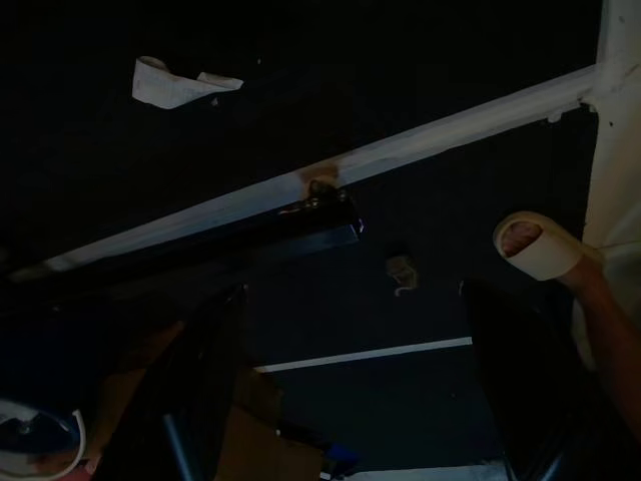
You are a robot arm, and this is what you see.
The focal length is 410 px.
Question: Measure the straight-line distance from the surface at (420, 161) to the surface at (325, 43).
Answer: about 7.7 inches

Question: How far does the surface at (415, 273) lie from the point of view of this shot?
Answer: about 26.5 inches

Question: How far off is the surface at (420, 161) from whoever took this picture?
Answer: about 20.1 inches

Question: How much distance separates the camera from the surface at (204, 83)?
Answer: about 16.4 inches

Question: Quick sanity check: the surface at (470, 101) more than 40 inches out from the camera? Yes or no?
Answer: no

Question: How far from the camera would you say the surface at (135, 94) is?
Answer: about 16.7 inches

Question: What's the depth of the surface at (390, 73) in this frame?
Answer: about 16.3 inches

